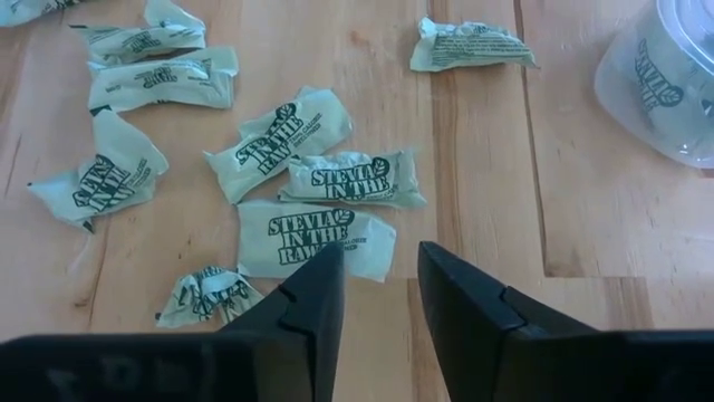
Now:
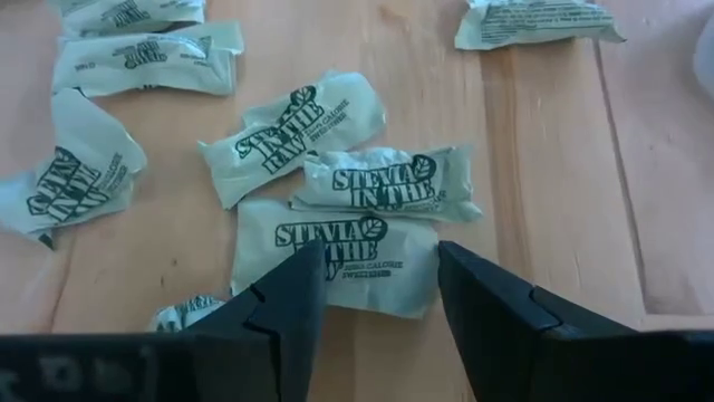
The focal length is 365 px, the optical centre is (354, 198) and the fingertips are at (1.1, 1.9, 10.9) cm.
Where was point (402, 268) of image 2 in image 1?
[366, 242]
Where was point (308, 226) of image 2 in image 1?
[292, 217]
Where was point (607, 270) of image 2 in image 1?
[519, 245]
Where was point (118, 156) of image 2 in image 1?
[144, 160]
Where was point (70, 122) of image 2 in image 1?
[107, 135]
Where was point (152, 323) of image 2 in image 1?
[176, 287]
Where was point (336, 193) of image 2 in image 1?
[314, 188]
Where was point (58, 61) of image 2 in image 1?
[93, 85]
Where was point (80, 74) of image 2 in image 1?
[110, 94]
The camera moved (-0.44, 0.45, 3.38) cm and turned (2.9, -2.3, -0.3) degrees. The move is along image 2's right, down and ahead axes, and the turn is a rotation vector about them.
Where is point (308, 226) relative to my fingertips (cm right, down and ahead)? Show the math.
Same point in image 1: (292, 217)
Lens distortion: small
Without the rotation = (292, 217) rotated by (-2.9, 2.3, 0.3) degrees = (307, 235)
Parallax in y = 235 - 226 = 9 px, too small to triangulate
Depth ≈ 10.7 cm
Right of the camera = (x - centre x) · depth / focal length = (308 - 354) · 10.7 / 365 = -1.3 cm
Down from the camera = (y - centre y) · depth / focal length = (226 - 198) · 10.7 / 365 = 0.8 cm
Offset = (right, down, depth) - fingertips = (-1.3, 0.8, 10.7) - (1.1, 1.9, 10.9) = (-2.4, -1.1, -0.2) cm
Would closing now pinch that exact spot? maybe
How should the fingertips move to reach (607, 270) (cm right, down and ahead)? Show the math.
Same point in image 1: (519, 245)
Lens distortion: small
Without the rotation = (519, 245) rotated by (-2.9, 2.3, 0.3) degrees = (538, 266)
Parallax in x = 538 - 607 = -69 px
Pixels from centre = 538 - 354 = 184 px
Depth = (focal length · move right - pixels from centre · move ahead) / parallax = (365 · (-0.44) - 184 · 3.38) / (-69) = (-160.6 - 621.92) / (-69) = -782.52 / (-69) = 11.3 cm
Right of the camera = (x - centre x) · depth / focal length = (607 - 354) · 11.3 / 365 = 7.8 cm
Down from the camera = (y - centre y) · depth / focal length = (270 - 198) · 11.3 / 365 = 2.2 cm
Offset = (right, down, depth) - fingertips = (7.8, 2.2, 11.3) - (1.1, 1.9, 10.9) = (6.7, 0.3, 0.4) cm
Would closing now pinch that exact spot? no
